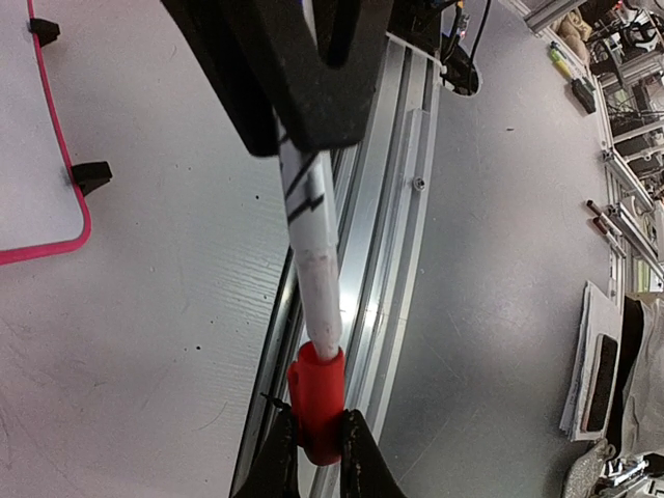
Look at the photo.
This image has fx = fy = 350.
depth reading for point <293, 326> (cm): 26
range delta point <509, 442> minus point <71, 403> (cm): 13
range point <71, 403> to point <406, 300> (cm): 28
